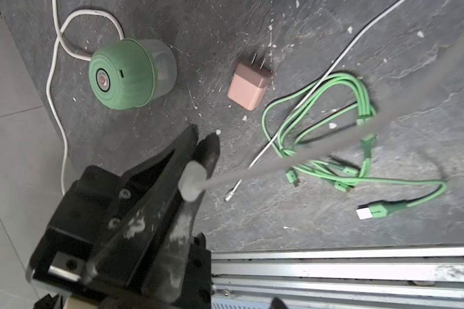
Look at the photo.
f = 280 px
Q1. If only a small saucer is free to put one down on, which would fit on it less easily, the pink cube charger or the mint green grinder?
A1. the mint green grinder

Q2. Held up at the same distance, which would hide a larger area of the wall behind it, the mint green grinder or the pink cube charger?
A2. the mint green grinder

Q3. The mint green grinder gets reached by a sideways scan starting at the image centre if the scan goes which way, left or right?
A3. left

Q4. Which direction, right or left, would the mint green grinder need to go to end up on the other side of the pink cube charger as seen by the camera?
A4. right

